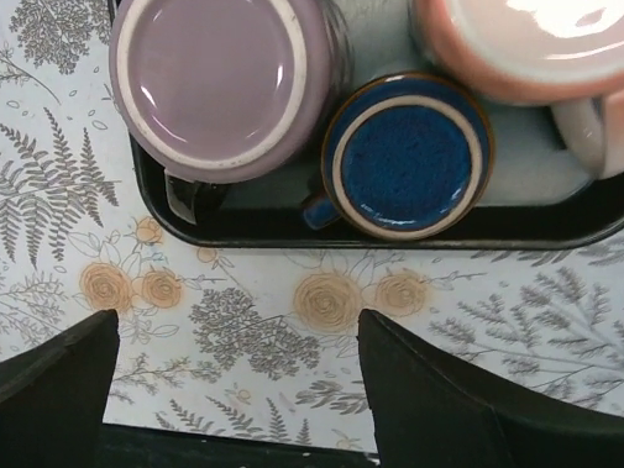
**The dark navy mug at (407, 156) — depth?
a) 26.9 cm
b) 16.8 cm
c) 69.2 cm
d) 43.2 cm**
b)

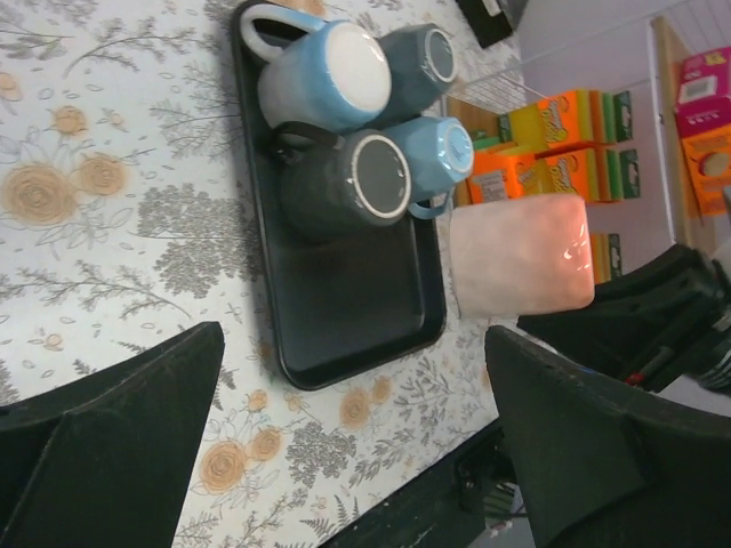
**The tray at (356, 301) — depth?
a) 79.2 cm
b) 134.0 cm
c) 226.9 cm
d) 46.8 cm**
d)

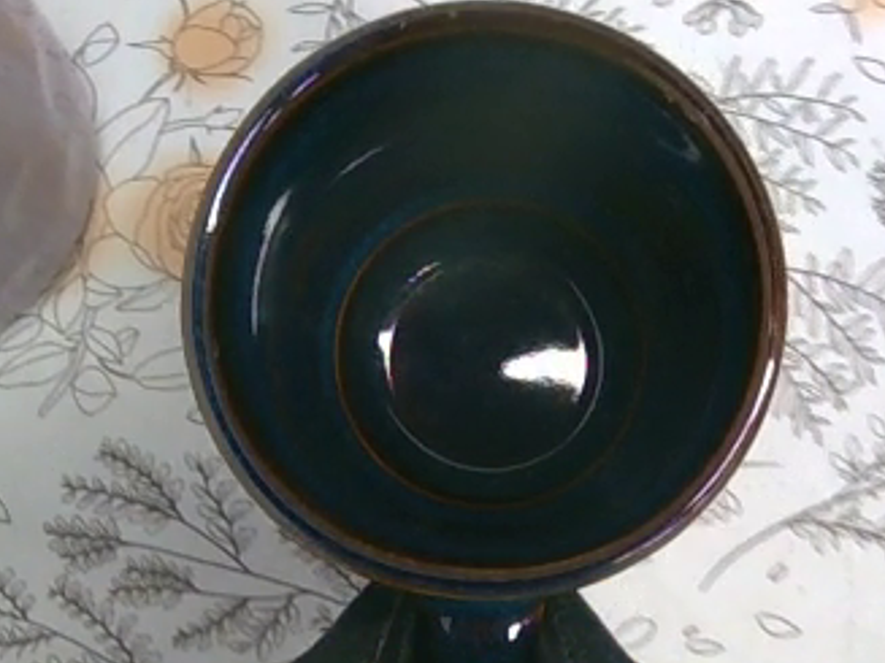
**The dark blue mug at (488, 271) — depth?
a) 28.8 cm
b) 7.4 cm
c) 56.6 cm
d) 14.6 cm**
d)

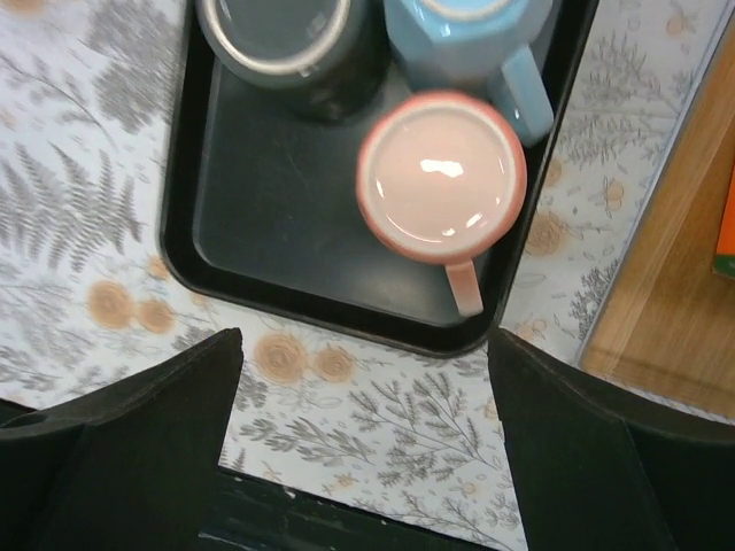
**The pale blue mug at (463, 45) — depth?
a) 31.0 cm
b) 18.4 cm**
b)

